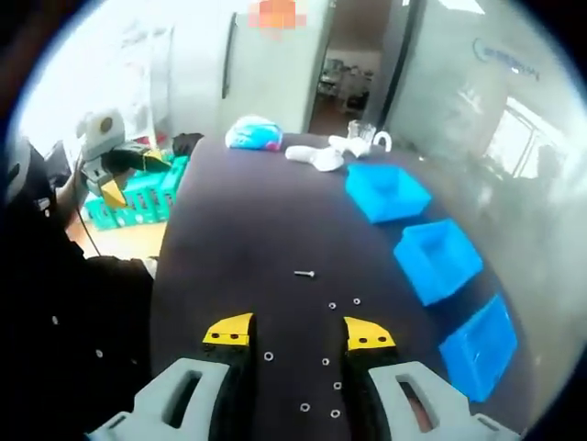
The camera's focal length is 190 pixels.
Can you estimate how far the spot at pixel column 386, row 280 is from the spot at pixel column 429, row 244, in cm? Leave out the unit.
14.4
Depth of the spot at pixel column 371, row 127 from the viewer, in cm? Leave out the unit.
54.4
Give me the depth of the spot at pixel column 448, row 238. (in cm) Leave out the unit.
31.4
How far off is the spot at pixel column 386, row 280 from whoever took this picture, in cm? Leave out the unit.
25.7
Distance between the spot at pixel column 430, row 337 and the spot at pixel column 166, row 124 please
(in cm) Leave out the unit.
208.1
